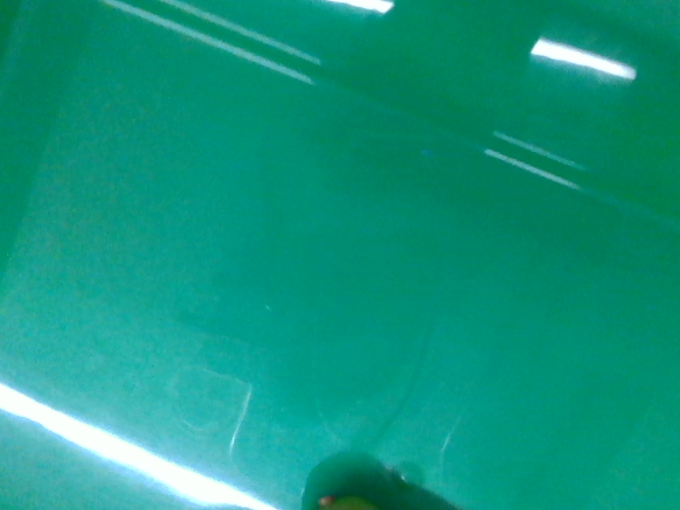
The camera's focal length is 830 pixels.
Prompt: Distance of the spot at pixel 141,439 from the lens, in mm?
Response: 288mm.

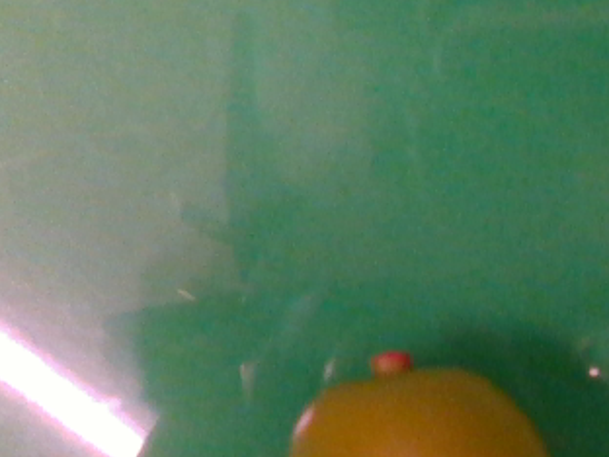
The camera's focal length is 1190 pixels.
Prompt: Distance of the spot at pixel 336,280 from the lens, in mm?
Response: 161mm.

